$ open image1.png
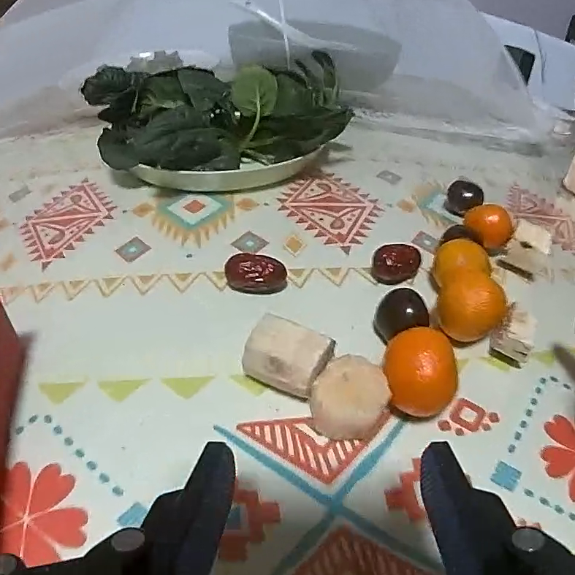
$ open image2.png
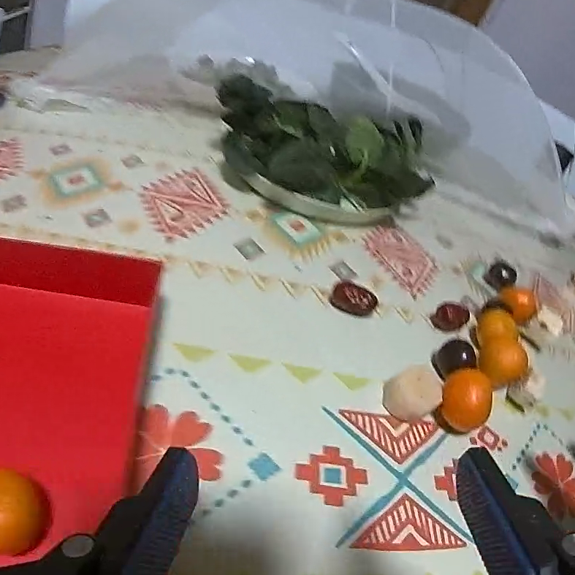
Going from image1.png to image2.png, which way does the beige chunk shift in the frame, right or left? right
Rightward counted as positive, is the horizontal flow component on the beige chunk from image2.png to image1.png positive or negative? negative
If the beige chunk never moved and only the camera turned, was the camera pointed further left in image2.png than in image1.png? yes
